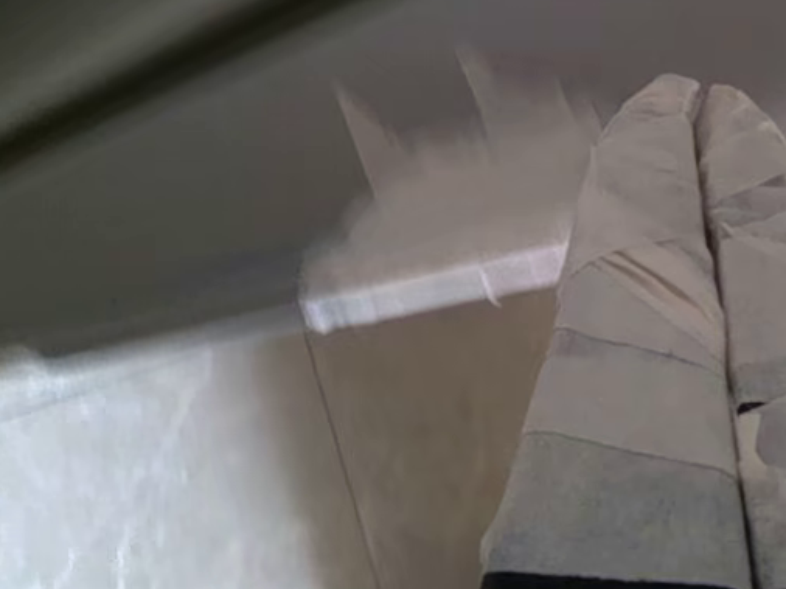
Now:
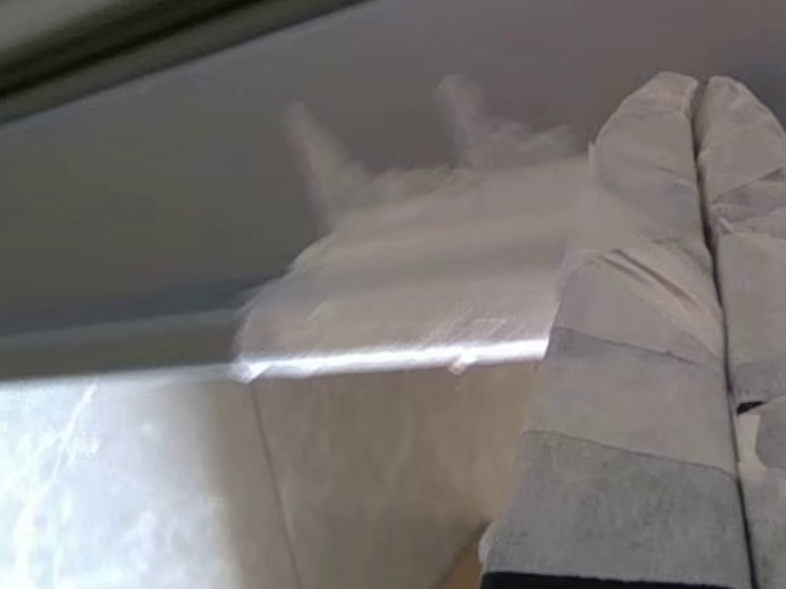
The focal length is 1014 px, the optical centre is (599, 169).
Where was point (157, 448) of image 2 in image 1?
[242, 476]
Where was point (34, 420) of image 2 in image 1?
[128, 453]
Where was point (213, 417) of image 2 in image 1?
[293, 443]
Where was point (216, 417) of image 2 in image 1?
[296, 443]
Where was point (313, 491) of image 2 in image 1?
[390, 515]
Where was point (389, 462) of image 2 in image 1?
[461, 484]
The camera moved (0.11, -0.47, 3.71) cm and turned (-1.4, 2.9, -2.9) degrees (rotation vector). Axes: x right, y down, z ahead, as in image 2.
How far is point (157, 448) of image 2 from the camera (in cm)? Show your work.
In image 1: (242, 476)
Lens distortion: small
With the camera's turn undone = (242, 476) rotated by (1.4, -2.9, 2.9) degrees = (171, 435)
Shift in x = 171 - 157 = 14 px
Pixels from centre = 171 - 599 = -428 px
Depth = (focal length × move right - pixels from centre × move ahead) / shift = (1014 × 0.11 - (-428) × 3.71) / 14 = (111.54 - (-1587.88)) / 14 = 1699.42 / 14 = 121.4 cm
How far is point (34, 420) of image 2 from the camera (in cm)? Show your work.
In image 1: (128, 453)
Lens distortion: small
With the camera's turn undone = (128, 453) rotated by (1.4, -2.9, 2.9) degrees = (54, 407)
Shift in x = 54 - 34 = 20 px
Pixels from centre = 54 - 599 = -545 px
Depth = (focal length × move right - pixels from centre × move ahead) / shift = (1014 × 0.11 - (-545) × 3.71) / 20 = (111.54 - (-2021.95)) / 20 = 2133.49 / 20 = 106.7 cm
